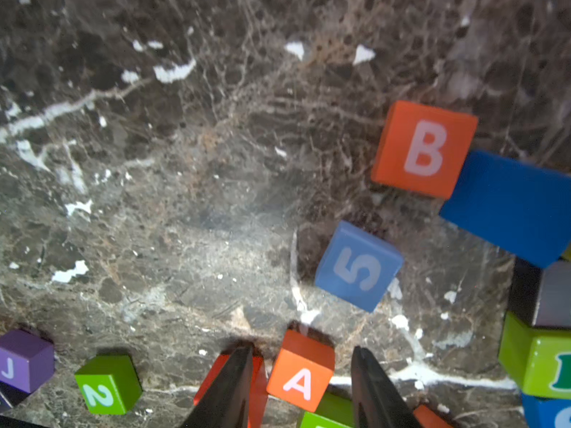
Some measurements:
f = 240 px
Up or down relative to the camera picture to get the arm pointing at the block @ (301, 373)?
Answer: Down
